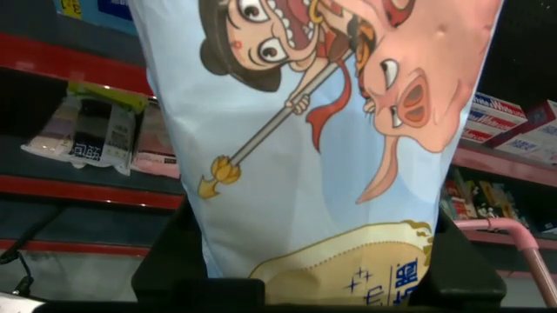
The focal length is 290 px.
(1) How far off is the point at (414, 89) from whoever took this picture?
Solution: 6 cm.
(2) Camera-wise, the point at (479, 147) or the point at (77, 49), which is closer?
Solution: The point at (77, 49).
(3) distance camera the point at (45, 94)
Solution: 72 cm.
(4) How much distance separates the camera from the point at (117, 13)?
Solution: 35 cm.
